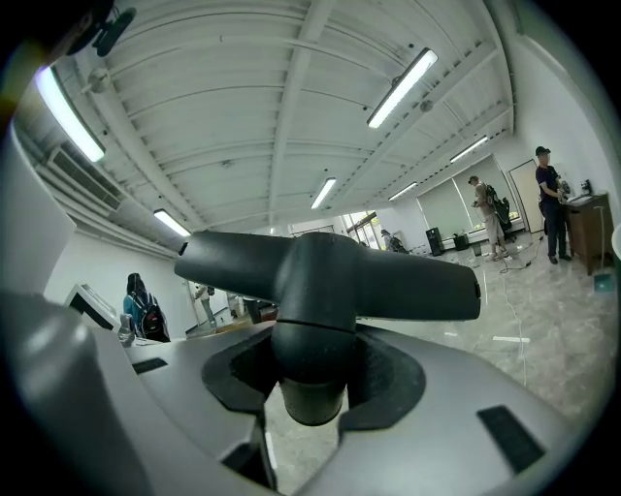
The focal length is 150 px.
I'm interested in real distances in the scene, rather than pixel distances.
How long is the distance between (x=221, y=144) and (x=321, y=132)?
1.453 m

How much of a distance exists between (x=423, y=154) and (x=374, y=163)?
66.66 inches

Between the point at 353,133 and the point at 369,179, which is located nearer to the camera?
the point at 353,133

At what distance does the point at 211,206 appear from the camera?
9.003ft

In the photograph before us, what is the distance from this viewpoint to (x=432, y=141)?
7.797ft

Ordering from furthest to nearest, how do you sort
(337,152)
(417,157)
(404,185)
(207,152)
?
1. (404,185)
2. (417,157)
3. (337,152)
4. (207,152)

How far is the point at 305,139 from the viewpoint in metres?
1.960

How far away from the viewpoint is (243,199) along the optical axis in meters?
2.962

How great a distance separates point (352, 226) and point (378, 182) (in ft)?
7.479

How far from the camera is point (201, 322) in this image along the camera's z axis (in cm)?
427.9

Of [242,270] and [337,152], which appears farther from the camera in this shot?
[337,152]

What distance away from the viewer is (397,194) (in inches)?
176.31

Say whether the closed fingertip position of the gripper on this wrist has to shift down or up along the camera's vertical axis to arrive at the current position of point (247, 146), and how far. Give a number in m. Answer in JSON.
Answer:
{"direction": "up", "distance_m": 1.536}

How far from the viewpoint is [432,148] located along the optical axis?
8.666ft

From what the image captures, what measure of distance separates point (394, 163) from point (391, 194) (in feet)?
5.744

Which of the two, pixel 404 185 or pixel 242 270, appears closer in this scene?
pixel 242 270

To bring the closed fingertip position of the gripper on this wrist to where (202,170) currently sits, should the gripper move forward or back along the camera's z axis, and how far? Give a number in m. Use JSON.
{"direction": "forward", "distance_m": 1.662}

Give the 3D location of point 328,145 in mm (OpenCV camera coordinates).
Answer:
(240, -1797, 2208)

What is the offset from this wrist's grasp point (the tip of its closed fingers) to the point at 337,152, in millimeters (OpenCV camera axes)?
(430, -1875, 2321)

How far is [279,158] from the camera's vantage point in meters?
1.984

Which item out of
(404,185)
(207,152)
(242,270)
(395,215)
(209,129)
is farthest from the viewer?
(395,215)

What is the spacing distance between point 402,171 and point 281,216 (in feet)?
12.738

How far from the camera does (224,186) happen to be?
234.2 cm

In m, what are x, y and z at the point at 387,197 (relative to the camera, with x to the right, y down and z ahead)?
(2.672, -1.942, 4.879)

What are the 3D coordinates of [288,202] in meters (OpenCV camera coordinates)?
(-0.694, -1.274, 3.820)

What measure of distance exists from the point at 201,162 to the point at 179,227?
1465mm

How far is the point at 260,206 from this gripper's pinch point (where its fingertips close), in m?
3.873
